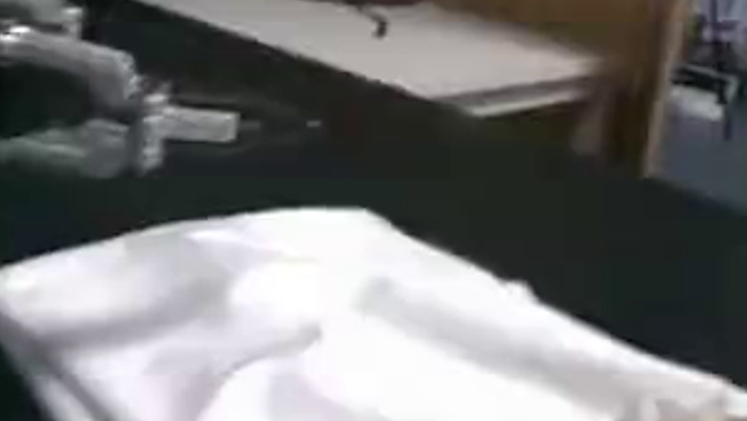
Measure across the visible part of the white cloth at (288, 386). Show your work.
Physical size ~ 29.0 cm
Edges: (30, 386), (730, 386)
Apparent size = 730 - 30 = 700 px
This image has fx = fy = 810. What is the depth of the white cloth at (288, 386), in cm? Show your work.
Distance from the camera = focal length * physical size / apparent size = 810 * 29.0 / 700 = 33.6 cm
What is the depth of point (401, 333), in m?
0.36
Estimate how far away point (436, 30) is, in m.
1.32
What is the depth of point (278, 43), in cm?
103.7
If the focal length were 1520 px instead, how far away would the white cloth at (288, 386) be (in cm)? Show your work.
Distance from the camera = focal length * physical size / apparent size = 1520 * 29.0 / 700 = 63.0 cm
